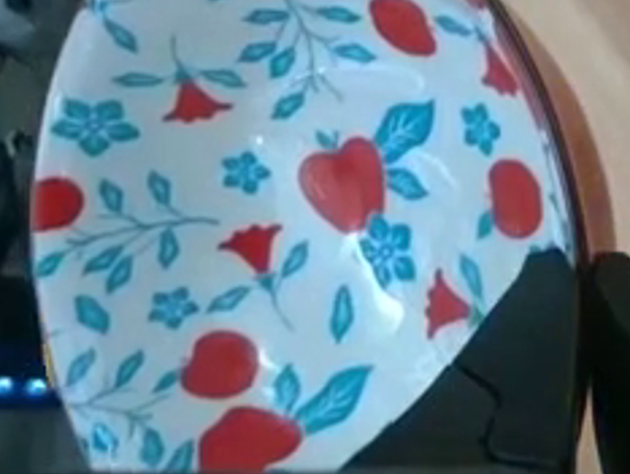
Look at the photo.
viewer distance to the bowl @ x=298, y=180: 167mm
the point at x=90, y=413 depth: 169mm
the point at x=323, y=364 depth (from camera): 162mm
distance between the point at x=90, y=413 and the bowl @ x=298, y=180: 54mm
